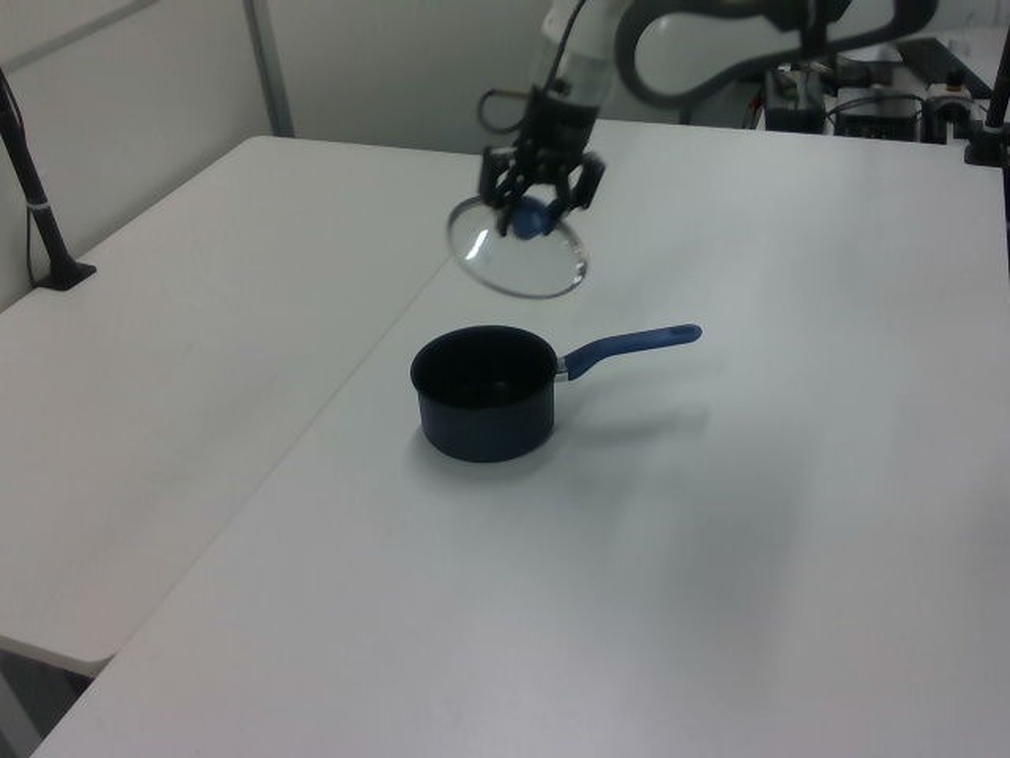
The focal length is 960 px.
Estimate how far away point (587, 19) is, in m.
0.895
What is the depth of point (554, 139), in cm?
97.6
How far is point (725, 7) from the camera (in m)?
0.793
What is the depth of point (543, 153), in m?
1.011
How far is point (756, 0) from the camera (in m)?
0.788
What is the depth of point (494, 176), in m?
1.007
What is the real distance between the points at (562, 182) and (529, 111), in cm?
9.2
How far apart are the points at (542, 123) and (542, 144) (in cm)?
2.1
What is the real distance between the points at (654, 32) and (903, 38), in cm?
20.6
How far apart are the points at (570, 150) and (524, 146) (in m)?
0.049
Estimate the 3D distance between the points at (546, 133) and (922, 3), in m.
0.360
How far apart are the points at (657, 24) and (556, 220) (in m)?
0.311
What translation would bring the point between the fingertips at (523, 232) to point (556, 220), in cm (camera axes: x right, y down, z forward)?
3.7, -1.3, -1.0
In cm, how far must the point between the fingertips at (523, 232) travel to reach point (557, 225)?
4.0
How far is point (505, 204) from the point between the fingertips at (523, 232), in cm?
6.0
